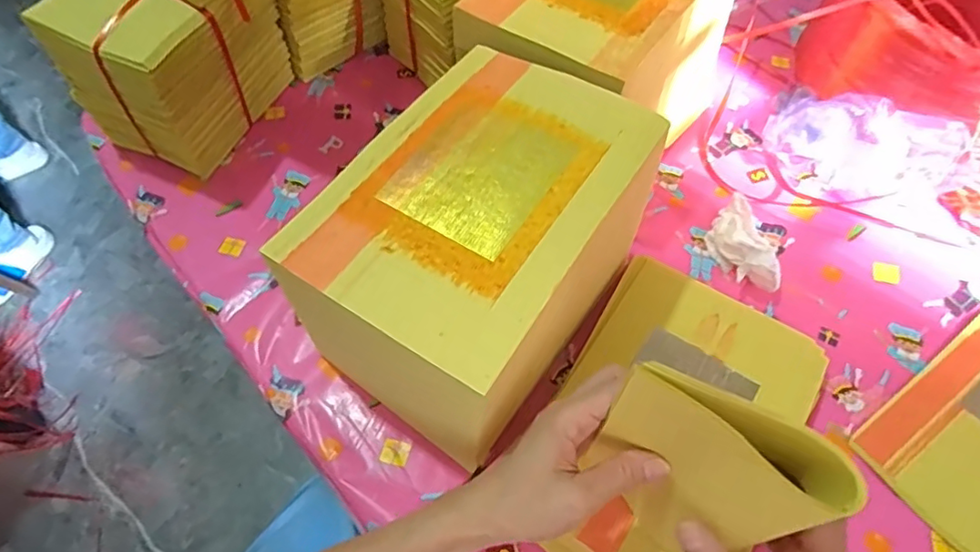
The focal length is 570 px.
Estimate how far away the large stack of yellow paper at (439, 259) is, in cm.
41.7
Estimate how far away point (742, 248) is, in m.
0.496
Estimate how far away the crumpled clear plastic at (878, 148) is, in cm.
55.9
